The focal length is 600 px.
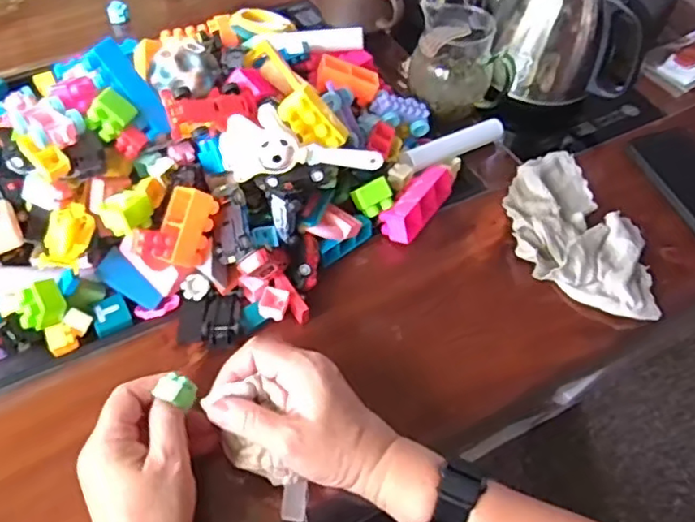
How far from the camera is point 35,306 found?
18.04 inches

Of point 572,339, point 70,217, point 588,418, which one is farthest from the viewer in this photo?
point 588,418

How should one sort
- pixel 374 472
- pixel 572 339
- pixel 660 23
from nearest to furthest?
pixel 374 472, pixel 572 339, pixel 660 23

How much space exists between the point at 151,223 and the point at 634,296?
16.02 inches

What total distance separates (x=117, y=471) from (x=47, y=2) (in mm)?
688

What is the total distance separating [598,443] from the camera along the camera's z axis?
1220 mm

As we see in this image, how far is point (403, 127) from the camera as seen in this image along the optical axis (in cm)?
63.7

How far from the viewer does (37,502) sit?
400 mm

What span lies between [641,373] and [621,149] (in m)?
0.794

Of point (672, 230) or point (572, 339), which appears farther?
point (672, 230)

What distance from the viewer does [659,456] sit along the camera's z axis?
1206 millimetres

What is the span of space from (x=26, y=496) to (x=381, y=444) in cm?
24.4

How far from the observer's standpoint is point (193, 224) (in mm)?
465

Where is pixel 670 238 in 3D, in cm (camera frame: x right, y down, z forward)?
(30.3, -2.2, 59.2)

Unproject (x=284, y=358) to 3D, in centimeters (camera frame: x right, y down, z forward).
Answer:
(-4.2, 6.3, 39.3)

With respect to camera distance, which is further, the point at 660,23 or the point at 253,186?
the point at 660,23

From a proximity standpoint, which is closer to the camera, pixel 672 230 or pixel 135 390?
pixel 135 390

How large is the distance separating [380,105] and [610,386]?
91.9cm

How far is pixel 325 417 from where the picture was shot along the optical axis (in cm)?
37.5

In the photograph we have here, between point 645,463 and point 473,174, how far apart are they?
853 millimetres

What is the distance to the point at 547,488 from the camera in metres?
1.145

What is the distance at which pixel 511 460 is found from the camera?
46.04 inches

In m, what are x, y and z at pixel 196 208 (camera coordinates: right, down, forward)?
(-0.120, -0.042, 0.464)
